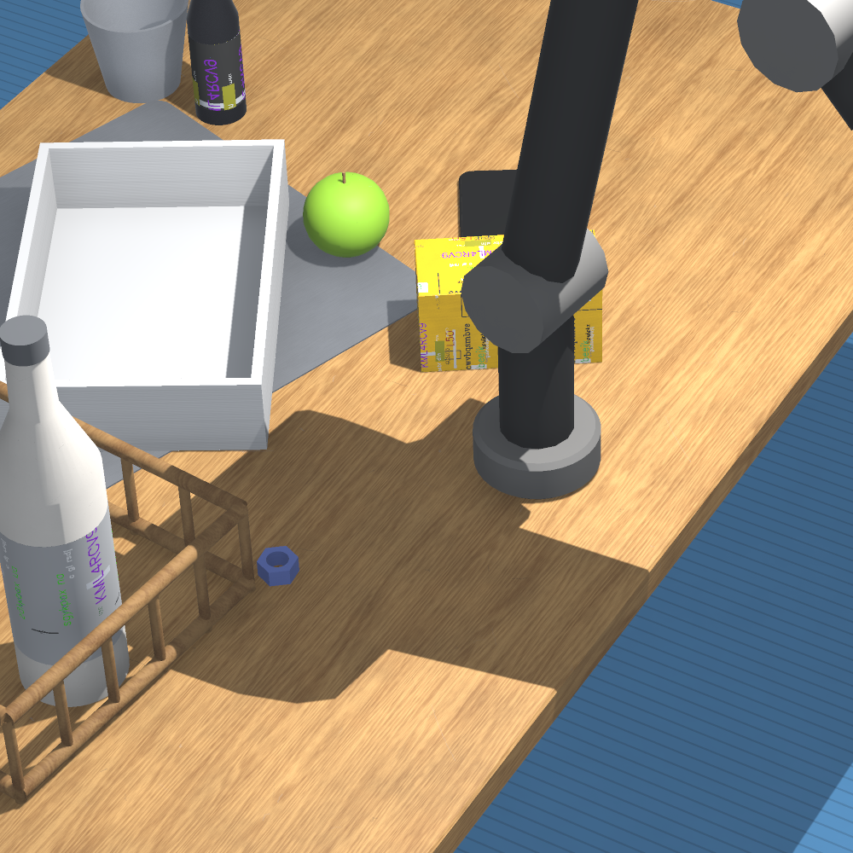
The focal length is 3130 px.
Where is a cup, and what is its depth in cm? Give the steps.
Location: (137, 45)
Edge pixels: (95, 51), (182, 51)
Span in the image = 182 - 95 = 87 px
True span ≈ 7.4 cm
Distance = focal length × true span / span in the image = 3130 × 7.4 / 87 = 266.2 cm
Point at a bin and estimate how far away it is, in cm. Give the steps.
Location: (159, 286)
Edge pixels: (15, 277), (280, 301)
Span in the image = √((280 - 15)² + (301 - 277)²) = 266 px
True span ≈ 20.3 cm
Distance = focal length × true span / span in the image = 3130 × 20.3 / 266 = 238.9 cm
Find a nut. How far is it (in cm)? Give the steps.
Location: (278, 559)
Edge pixels: (258, 568), (298, 564)
Span in the image = √((298 - 258)² + (568 - 564)²) = 40 px
True span ≈ 2.8 cm
Distance = focal length × true span / span in the image = 3130 × 2.8 / 40 = 219.1 cm
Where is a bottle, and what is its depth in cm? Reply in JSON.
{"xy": [53, 524], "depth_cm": 201.9}
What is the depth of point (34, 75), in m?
3.92
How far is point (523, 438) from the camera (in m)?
2.26
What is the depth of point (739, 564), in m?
3.22
